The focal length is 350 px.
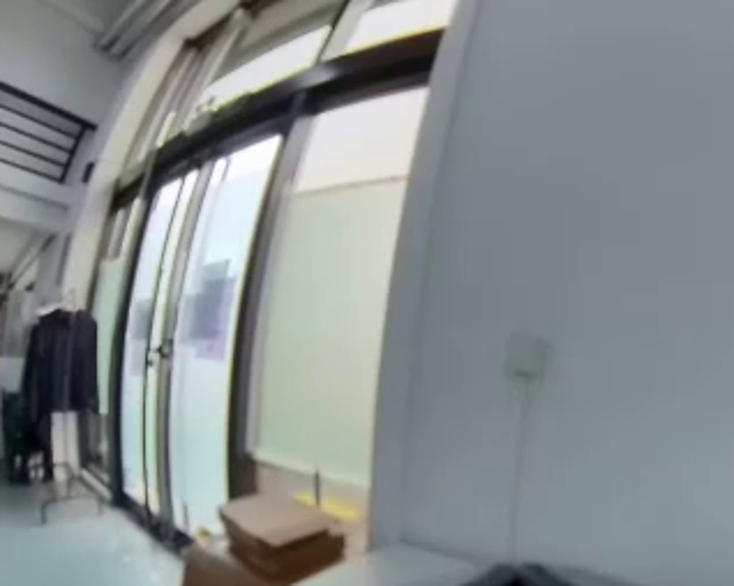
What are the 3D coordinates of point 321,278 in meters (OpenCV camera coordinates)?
(-0.187, -0.063, 1.572)

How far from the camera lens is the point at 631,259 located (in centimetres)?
62.3

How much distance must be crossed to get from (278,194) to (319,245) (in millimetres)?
397

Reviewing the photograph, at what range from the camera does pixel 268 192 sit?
1789 mm

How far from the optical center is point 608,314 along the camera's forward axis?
61.9 cm

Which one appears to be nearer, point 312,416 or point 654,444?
point 654,444

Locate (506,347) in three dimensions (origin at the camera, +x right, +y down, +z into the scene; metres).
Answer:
(0.294, 0.110, 0.706)

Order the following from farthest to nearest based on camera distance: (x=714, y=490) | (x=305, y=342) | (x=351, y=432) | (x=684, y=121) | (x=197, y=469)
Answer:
1. (x=197, y=469)
2. (x=305, y=342)
3. (x=351, y=432)
4. (x=684, y=121)
5. (x=714, y=490)

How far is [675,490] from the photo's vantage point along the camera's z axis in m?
0.422

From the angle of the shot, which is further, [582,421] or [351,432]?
[351,432]

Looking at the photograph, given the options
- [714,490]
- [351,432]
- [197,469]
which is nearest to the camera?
[714,490]

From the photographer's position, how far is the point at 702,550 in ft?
1.112

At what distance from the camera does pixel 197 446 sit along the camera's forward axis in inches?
71.88

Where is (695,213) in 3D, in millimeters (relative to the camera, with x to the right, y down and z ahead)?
(691, -237, 565)

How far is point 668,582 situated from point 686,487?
0.225m

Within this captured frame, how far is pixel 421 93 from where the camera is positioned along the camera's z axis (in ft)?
5.359

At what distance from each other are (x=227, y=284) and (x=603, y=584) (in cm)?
198.8

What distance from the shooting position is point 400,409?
811 mm

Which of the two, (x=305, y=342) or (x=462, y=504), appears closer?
(x=462, y=504)

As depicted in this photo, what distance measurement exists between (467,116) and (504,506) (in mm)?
1048

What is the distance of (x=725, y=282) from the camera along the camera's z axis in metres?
0.487

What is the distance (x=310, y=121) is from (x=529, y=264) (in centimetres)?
162.0

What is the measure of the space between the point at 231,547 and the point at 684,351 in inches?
45.58
